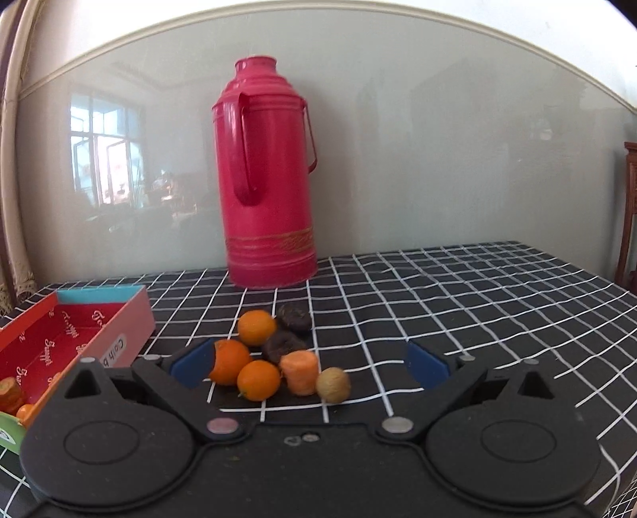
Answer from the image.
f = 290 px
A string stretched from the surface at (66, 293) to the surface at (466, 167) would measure 739 mm.
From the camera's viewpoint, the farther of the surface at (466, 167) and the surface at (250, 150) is the surface at (466, 167).
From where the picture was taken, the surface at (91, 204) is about 498 mm away.
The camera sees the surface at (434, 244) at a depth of 579 mm.
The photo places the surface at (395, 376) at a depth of 224 mm.
